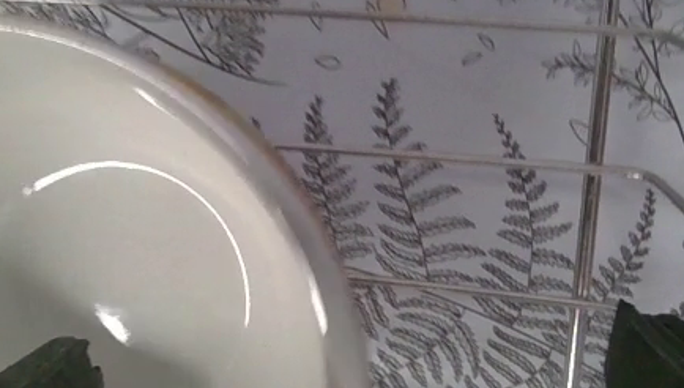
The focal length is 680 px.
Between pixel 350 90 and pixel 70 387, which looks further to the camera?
pixel 350 90

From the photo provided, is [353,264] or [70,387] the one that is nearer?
[70,387]

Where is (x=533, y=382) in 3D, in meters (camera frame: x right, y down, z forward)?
(0.051, 0.050, 0.186)

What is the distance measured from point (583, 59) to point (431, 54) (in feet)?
0.125

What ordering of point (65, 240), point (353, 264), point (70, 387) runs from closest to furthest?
point (70, 387)
point (65, 240)
point (353, 264)

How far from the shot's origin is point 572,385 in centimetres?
18.5

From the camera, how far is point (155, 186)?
6.33 inches

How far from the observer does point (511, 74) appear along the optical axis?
0.170 metres

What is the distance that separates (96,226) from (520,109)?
10.9cm

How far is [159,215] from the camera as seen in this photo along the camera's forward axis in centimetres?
16.3

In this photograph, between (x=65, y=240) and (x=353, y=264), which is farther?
(x=353, y=264)

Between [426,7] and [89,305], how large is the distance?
0.112 m

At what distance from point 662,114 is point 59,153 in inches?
5.71

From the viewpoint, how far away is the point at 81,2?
0.586 feet

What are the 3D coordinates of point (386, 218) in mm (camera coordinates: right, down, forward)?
(12, 6, 181)

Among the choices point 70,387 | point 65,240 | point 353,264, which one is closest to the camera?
point 70,387

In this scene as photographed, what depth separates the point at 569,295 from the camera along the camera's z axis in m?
0.180

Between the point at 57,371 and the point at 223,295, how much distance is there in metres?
0.082

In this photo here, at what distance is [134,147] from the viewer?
0.506 feet

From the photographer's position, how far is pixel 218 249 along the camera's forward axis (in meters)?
0.163

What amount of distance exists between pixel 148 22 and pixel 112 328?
0.080 meters

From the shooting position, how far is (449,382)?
0.189 metres

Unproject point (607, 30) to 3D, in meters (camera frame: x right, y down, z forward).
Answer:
(0.066, -0.041, 0.165)
